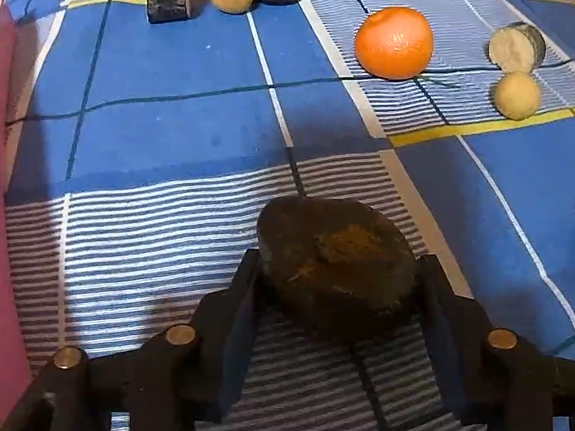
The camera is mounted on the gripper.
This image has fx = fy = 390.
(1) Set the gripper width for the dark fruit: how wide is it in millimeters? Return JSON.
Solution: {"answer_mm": 44}
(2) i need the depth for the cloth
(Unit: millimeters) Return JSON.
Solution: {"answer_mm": 157}
